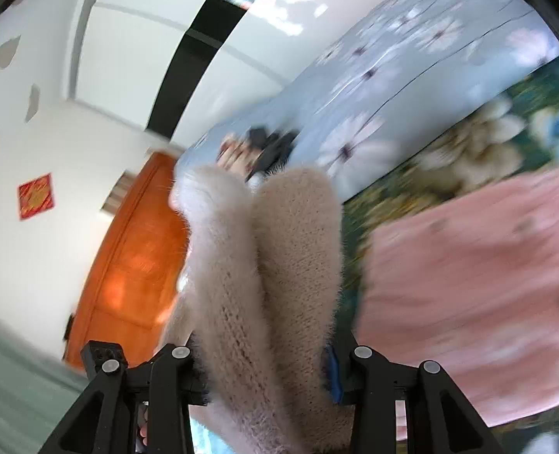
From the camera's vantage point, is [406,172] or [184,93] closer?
[406,172]

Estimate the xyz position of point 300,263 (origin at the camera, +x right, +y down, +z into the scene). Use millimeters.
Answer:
(9, 15, 98)

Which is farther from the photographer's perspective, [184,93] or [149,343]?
[184,93]

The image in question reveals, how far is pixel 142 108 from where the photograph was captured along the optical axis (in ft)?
5.19

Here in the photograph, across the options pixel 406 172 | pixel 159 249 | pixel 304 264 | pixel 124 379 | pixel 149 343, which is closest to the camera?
pixel 124 379

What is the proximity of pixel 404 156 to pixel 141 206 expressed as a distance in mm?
1557

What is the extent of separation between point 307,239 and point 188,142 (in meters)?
2.12

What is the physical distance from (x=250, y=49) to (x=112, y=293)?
5.562 ft

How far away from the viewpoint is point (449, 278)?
0.18 meters

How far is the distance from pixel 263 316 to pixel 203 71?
1755 mm

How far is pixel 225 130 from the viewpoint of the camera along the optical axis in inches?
47.50

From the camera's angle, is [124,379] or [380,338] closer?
[124,379]

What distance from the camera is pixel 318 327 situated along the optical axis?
8.8 centimetres

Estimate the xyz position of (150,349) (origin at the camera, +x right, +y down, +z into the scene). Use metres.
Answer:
(-0.737, 0.690, 1.083)

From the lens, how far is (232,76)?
1361mm

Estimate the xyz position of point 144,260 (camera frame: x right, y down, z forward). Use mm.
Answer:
(-826, 194, 1287)

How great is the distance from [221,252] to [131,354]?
1.40 m

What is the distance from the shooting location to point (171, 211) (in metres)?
1.51

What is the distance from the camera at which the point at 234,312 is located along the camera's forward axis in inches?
3.29

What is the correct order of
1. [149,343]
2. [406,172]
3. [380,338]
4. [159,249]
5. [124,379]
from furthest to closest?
[159,249]
[149,343]
[406,172]
[380,338]
[124,379]

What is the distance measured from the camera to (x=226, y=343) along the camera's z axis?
0.08 metres

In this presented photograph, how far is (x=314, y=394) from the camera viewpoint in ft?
0.25

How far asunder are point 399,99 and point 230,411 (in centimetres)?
45.6
